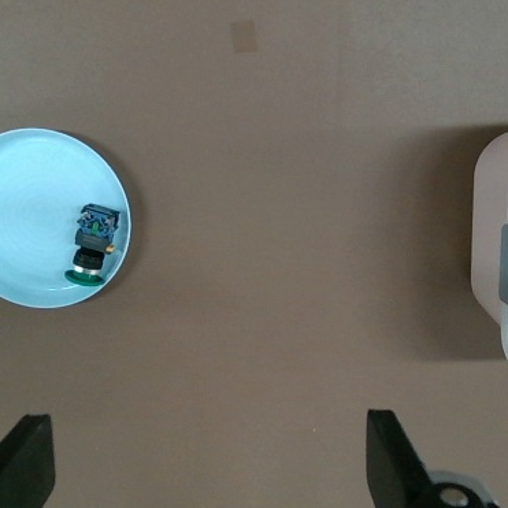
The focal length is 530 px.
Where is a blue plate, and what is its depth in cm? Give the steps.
Location: (21, 188)
Endpoints: (39, 129), (39, 307)
Size in the image = 307 − 129 = 178 px
Real size ≈ 18.4 cm
Distance from the camera = focal length × real size ÷ size in the image = 530 × 18.4 ÷ 178 = 54.8 cm
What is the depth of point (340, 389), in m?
0.594
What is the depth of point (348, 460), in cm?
61.2
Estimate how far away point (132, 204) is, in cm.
54.9
